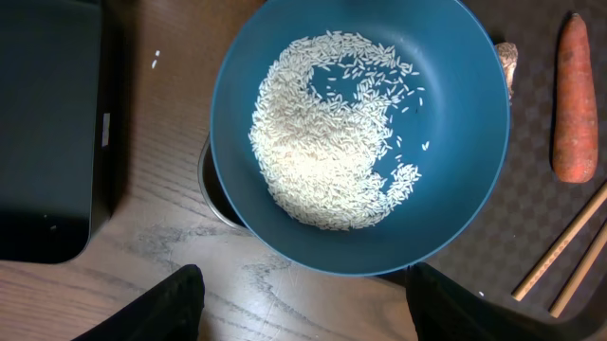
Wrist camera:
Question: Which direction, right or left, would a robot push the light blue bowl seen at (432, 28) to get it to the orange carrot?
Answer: right

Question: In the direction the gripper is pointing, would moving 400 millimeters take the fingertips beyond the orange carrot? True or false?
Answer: true

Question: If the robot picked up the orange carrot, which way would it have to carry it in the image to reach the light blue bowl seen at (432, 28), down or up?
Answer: up

